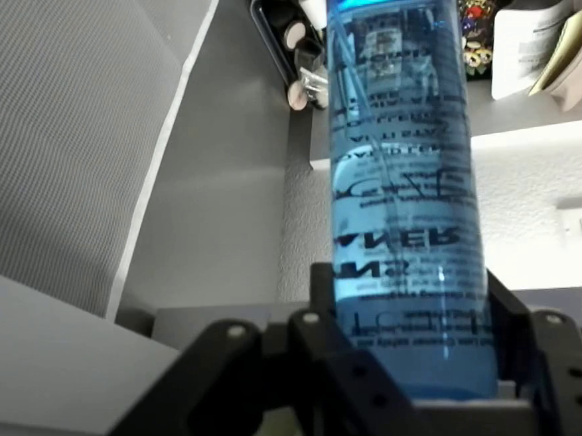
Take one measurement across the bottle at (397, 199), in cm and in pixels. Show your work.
Actual size ≈ 4.2 cm
Edges: (331, 207), (475, 191)
Size in the image = √((475 - 331)² + (207 - 191)²) = 145 px
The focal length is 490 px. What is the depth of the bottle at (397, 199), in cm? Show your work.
Depth = focal length × actual size / size in the image = 490 × 4.2 / 145 = 14.2 cm
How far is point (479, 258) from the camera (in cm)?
13.8
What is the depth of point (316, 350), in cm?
10.7
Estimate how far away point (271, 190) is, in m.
0.71
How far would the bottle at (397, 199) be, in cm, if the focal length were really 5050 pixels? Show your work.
Depth = focal length × actual size / size in the image = 5050 × 4.2 / 145 = 146.3 cm
